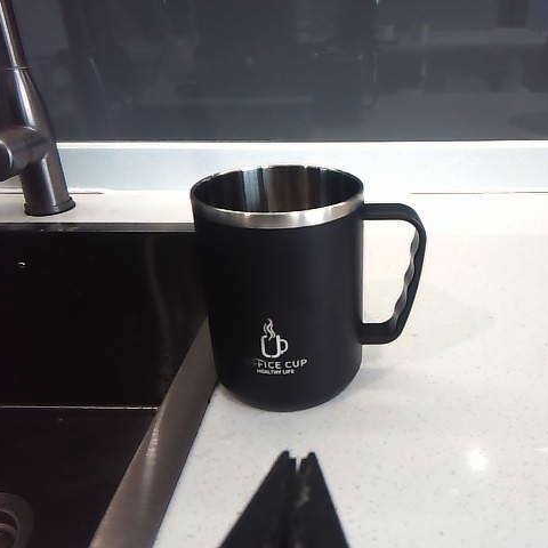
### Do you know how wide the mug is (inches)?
4.2

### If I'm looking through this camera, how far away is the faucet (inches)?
19.8

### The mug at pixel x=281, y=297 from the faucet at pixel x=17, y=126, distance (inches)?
16.6

